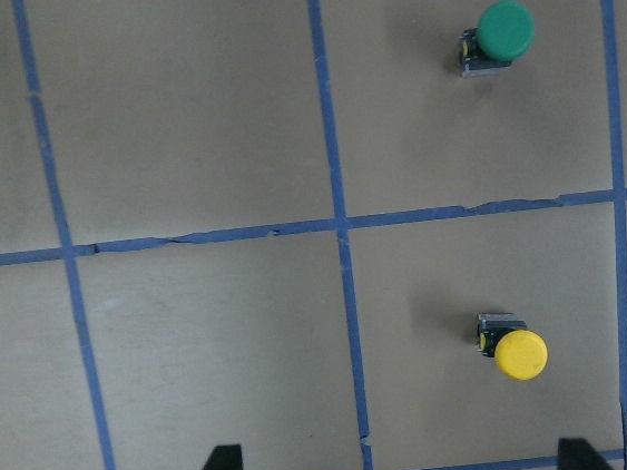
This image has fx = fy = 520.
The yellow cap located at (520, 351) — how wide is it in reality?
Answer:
roughly 0.037 meters
